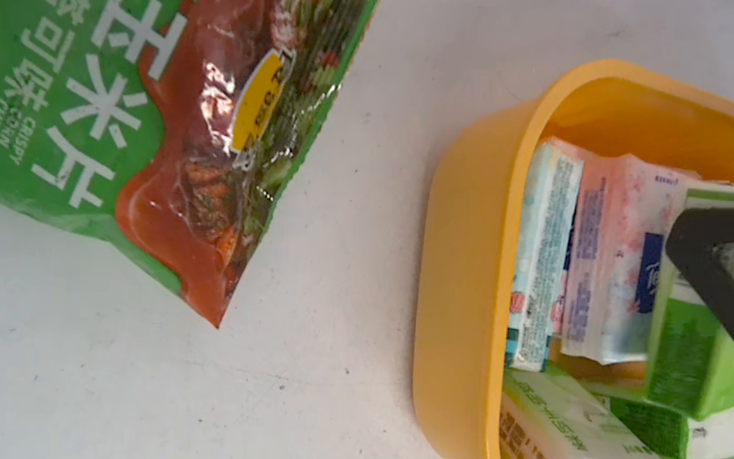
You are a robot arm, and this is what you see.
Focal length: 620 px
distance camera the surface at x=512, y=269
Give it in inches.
I'd say 7.9 inches.
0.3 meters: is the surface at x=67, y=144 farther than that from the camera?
no
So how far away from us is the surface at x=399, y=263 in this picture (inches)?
Roughly 10.1 inches from the viewpoint.
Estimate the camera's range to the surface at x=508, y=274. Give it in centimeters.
The depth is 19.9 centimeters.
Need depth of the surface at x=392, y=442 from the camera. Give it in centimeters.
About 25.6 centimeters from the camera.
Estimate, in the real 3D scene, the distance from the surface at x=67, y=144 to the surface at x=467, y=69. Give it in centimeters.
Around 16.7 centimeters, point to point.
